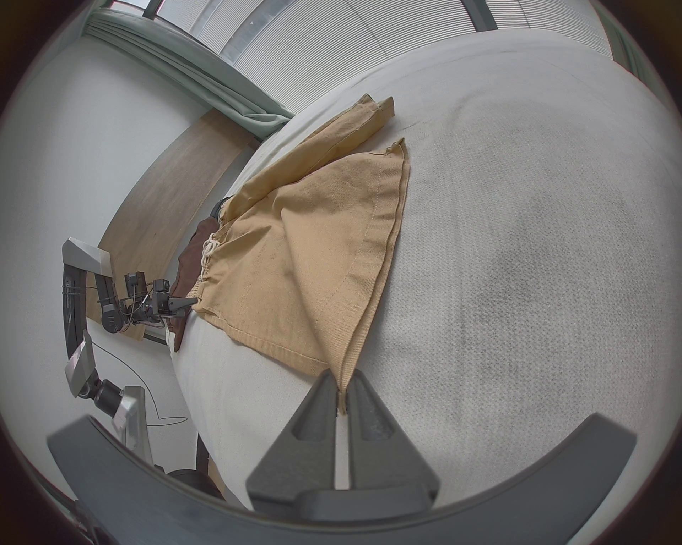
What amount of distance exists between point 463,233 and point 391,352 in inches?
3.24

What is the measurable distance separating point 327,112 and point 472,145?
1.714 ft

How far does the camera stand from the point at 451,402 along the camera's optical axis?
6.6 centimetres

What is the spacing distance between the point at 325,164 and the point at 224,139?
1.286 metres

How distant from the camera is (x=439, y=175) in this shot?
0.124 metres

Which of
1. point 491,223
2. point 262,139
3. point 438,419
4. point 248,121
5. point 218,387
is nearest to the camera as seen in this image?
point 438,419

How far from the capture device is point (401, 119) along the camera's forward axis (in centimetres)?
18.8

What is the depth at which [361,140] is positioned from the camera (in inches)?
7.98

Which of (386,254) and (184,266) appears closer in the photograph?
(386,254)

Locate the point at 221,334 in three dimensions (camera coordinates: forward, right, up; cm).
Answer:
(23.4, -17.3, -8.8)

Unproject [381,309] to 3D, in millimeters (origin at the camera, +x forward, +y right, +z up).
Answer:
(110, 25, -22)

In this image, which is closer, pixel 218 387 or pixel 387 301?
pixel 387 301

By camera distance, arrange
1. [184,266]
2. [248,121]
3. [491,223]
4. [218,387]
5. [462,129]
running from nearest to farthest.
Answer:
1. [491,223]
2. [462,129]
3. [218,387]
4. [184,266]
5. [248,121]

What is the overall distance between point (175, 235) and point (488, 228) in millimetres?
1168

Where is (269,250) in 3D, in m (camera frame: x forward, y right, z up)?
(0.202, -0.080, 0.027)

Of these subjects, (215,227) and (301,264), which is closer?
(301,264)

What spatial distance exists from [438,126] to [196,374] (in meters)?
0.499

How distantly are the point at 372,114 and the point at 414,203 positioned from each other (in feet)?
0.485

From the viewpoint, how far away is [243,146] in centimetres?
104.6

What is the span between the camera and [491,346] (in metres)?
0.066

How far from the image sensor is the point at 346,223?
14.8 centimetres

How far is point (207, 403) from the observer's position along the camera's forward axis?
0.647ft

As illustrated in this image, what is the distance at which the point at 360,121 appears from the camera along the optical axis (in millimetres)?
184
